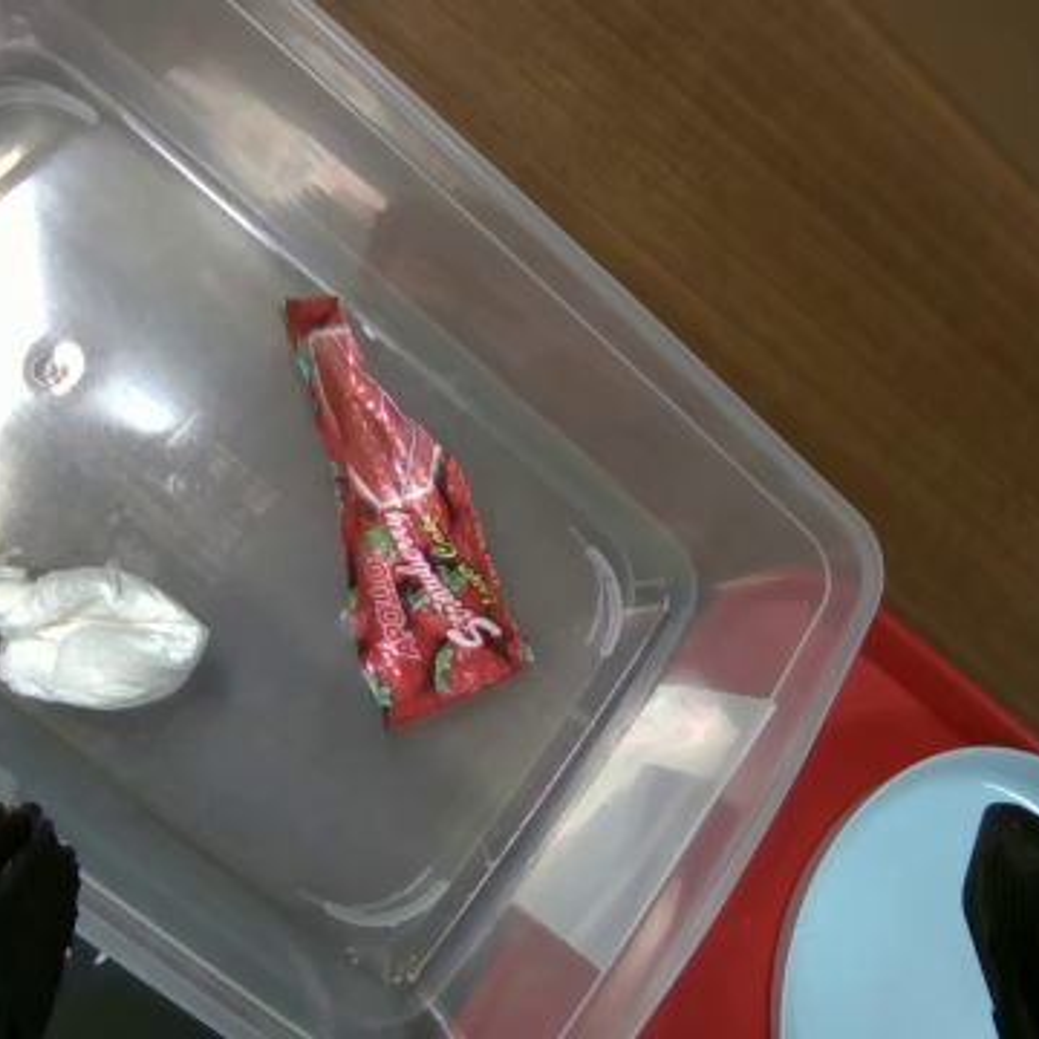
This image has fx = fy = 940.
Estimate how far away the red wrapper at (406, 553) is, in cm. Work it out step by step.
Physical size: about 13.5 cm
Edge pixels: (311, 300), (461, 700)
Size in the image = sqrt((461 - 311)^2 + (700 - 300)^2) = 427 px
Depth = focal length * physical size / size in the image = 940 * 13.5 / 427 = 29.7 cm
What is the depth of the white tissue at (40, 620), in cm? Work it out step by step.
Physical size: about 3.2 cm
Edge pixels: (36, 695), (44, 574)
Size in the image = sqrt((44 - 36)^2 + (695 - 574)^2) = 121 px
Depth = focal length * physical size / size in the image = 940 * 3.2 / 121 = 24.9 cm
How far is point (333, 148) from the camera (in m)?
0.262
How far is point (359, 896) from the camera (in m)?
0.287
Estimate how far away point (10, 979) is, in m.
0.085
